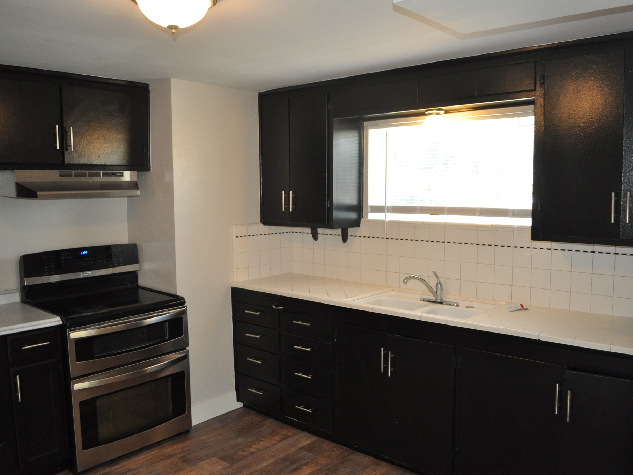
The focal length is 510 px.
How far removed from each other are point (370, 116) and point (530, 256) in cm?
140

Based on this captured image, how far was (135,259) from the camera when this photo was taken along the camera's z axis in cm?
372

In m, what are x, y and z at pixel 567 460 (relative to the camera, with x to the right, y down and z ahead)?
(1.14, 1.01, 2.32)

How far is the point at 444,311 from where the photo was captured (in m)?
3.12

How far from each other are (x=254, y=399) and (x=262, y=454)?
0.62 metres

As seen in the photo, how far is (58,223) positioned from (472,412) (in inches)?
112

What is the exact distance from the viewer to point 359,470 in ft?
9.70

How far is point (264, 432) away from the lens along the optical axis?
11.4ft

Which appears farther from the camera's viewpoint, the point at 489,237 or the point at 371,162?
the point at 371,162

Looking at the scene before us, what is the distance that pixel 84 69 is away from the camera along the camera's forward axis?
10.1 feet

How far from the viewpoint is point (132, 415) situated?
10.5ft

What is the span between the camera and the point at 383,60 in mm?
2864

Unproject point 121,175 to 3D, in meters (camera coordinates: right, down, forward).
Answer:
(-1.31, -0.41, 3.50)

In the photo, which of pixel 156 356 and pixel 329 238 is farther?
pixel 329 238

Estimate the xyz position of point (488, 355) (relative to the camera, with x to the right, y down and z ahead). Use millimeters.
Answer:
(857, 587, 2538)

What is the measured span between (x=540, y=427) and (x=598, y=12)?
183 cm

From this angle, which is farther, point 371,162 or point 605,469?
point 371,162

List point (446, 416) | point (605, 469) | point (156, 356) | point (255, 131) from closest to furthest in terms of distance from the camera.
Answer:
point (605, 469) < point (446, 416) < point (156, 356) < point (255, 131)

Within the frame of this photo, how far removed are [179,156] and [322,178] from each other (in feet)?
3.15

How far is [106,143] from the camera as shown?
132 inches

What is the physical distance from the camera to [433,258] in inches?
132

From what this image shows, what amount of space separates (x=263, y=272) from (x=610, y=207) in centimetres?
248

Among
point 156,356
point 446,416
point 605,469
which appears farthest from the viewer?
point 156,356
